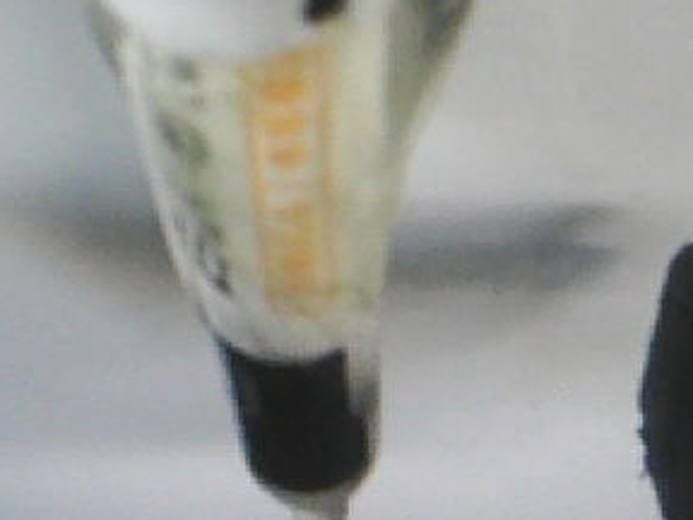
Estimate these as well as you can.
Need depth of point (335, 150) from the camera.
8.0 centimeters

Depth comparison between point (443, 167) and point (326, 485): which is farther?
point (443, 167)

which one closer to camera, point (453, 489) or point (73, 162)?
point (73, 162)

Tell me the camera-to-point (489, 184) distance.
13.2 centimeters

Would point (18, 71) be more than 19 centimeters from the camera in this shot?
no

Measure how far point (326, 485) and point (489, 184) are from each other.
4.4 centimeters

